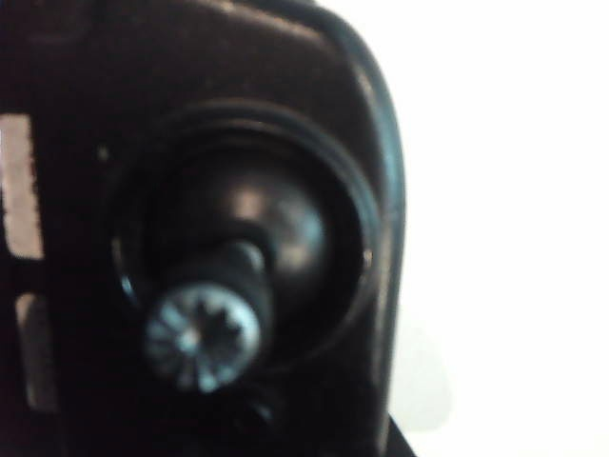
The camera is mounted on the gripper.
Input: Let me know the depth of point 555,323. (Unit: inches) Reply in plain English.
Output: The depth of point 555,323 is 3.9 inches.
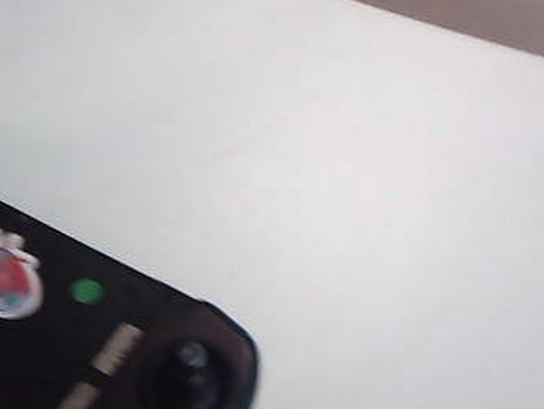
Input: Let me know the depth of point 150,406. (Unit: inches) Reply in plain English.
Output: The depth of point 150,406 is 9.2 inches.
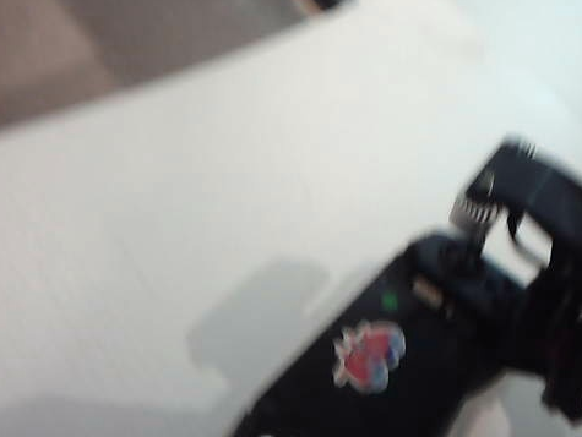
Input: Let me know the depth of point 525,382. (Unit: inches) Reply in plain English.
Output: The depth of point 525,382 is 14.1 inches.
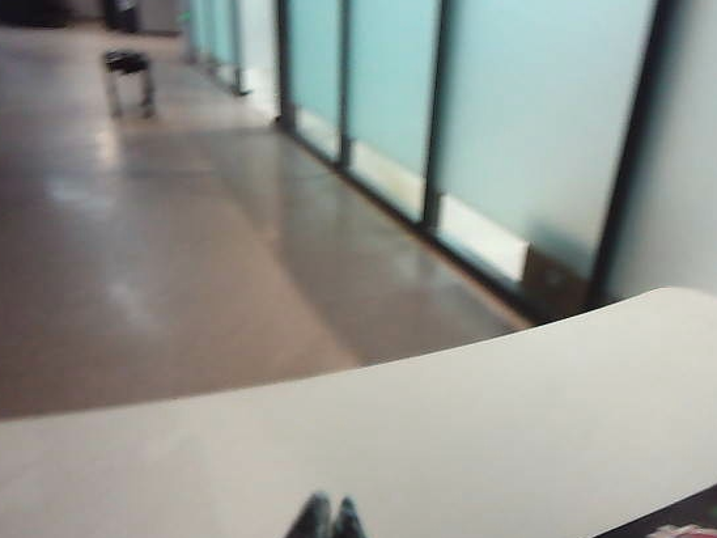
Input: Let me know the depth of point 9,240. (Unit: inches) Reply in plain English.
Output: The depth of point 9,240 is 99.5 inches.
